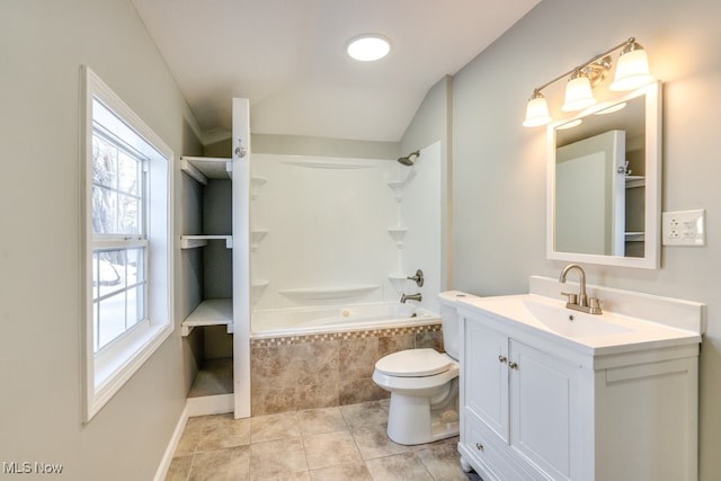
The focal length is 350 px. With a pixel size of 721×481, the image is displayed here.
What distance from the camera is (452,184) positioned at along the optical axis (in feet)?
9.05

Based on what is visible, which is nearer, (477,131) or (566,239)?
(566,239)

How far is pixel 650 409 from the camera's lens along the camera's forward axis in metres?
1.19

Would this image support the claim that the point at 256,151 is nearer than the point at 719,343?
No

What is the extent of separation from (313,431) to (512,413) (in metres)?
1.28

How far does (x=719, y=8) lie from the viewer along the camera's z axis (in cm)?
117

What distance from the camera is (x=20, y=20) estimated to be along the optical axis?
78cm

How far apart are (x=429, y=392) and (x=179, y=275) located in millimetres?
1748

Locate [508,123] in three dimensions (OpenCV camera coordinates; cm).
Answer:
(91, -72, 217)

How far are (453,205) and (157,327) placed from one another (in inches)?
84.5

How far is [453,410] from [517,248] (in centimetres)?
112

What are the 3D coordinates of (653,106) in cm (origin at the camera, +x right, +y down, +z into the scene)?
(113, -52, 136)

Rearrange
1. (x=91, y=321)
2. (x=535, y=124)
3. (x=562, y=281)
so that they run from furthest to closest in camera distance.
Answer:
1. (x=535, y=124)
2. (x=562, y=281)
3. (x=91, y=321)

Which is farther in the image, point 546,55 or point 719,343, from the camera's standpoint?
point 546,55

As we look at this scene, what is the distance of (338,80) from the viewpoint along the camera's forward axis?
2.84 m

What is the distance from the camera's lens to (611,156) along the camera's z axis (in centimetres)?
155

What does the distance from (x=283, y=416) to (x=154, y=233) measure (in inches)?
57.3

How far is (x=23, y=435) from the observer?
0.76 metres

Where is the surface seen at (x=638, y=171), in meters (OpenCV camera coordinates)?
(1.12, -0.28, 1.42)

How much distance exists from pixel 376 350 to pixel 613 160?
1854 millimetres

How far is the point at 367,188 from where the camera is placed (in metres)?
3.66

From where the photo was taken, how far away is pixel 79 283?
1.03 meters

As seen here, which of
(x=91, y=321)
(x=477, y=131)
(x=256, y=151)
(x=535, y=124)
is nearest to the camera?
(x=91, y=321)
